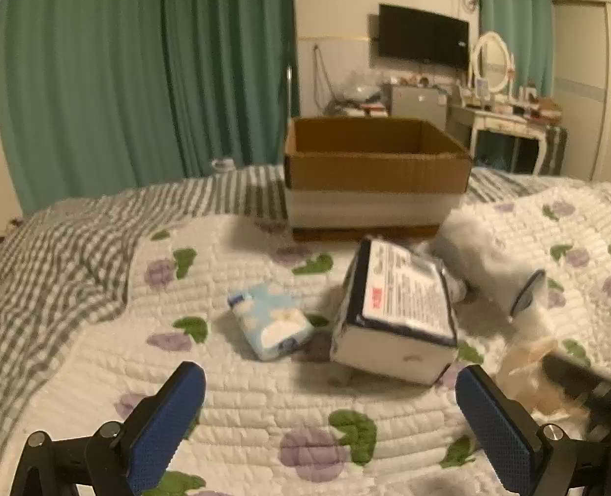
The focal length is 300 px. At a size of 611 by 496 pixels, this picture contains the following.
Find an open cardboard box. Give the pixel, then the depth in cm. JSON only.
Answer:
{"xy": [374, 171], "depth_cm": 29.7}

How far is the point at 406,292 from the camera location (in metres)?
0.203

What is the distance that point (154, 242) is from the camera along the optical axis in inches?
14.06

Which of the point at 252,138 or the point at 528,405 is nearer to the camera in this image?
the point at 528,405

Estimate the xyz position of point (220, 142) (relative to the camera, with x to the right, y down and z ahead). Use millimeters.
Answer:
(-611, -758, 2022)

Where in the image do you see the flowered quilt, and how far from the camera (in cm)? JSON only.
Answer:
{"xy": [281, 402], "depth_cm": 19.1}

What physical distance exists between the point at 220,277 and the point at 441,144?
333 millimetres

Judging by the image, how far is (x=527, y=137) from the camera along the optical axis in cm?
164.7

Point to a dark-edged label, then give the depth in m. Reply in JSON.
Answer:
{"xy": [396, 313], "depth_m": 0.184}

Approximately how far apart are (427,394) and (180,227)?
0.342m

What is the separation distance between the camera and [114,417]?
0.517 feet

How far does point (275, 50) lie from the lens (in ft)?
5.775

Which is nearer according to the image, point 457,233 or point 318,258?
point 457,233

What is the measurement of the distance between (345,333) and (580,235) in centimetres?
41.1

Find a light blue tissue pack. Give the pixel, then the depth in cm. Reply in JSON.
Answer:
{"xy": [271, 325], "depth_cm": 24.0}

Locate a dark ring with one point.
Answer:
(521, 301)

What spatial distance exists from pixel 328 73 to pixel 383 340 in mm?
2062

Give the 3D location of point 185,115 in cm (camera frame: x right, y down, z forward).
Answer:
(-82.5, -92.3, 183.2)

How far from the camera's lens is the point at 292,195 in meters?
0.317

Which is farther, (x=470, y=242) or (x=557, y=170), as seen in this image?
(x=557, y=170)

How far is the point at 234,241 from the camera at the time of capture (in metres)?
0.350

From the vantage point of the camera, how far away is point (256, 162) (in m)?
2.122

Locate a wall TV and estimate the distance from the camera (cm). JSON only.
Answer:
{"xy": [423, 36], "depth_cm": 162.1}
